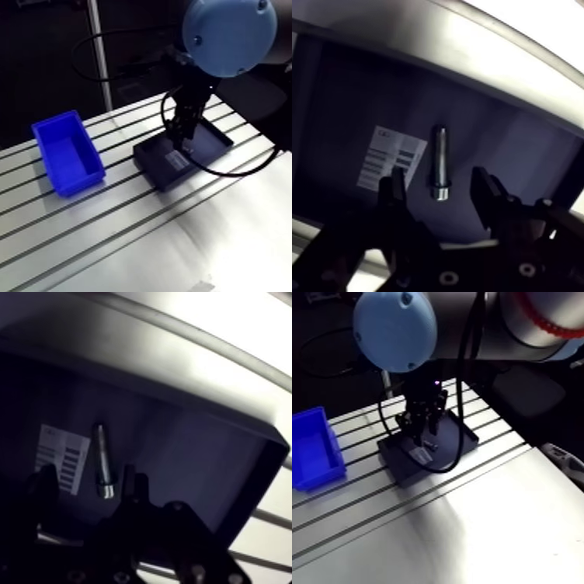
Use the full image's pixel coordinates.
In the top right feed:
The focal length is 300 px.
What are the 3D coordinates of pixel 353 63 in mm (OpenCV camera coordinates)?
(-51, -51, 172)

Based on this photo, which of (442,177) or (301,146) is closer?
(301,146)

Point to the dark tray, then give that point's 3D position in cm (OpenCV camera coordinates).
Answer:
(331,93), at (-6.7, -3.4, 17.9)

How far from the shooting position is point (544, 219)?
133 mm

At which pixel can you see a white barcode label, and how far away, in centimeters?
(389,157), 20.2 centimeters

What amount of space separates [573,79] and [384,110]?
5.48 inches

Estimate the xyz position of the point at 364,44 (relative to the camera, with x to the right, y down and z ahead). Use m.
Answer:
(-0.039, -0.056, 0.152)

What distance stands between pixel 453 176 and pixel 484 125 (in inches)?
1.71

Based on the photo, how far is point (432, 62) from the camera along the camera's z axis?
183mm

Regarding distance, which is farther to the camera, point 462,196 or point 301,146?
point 462,196

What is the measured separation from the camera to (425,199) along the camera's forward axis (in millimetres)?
221

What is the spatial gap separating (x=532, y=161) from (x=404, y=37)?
0.412 feet

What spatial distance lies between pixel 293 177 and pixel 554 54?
0.645 ft

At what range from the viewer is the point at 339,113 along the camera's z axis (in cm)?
18.5

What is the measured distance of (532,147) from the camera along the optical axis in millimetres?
210

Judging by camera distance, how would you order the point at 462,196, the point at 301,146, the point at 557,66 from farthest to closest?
the point at 462,196 > the point at 557,66 > the point at 301,146

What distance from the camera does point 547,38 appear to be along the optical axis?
0.594 feet

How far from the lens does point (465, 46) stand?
7.09 inches

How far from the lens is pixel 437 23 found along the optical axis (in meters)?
0.17
